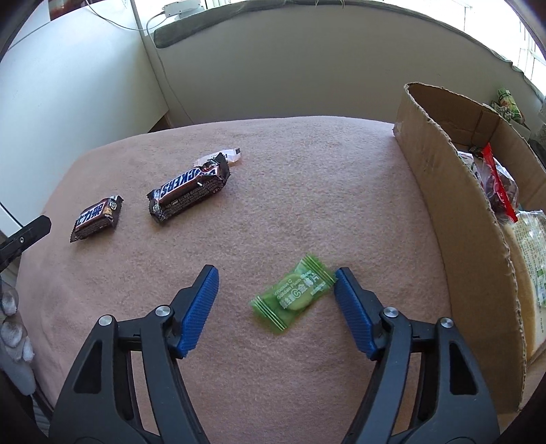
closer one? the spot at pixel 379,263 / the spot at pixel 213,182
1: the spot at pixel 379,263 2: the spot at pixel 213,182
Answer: 1
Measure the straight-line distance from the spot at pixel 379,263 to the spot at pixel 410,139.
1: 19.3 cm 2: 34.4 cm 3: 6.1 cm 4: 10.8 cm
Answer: 4
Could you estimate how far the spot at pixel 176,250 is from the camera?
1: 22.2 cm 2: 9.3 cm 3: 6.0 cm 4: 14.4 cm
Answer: 4
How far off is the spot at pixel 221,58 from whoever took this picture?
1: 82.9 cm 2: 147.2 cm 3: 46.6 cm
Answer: 3
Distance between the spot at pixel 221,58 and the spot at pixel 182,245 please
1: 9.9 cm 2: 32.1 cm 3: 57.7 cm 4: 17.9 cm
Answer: 3
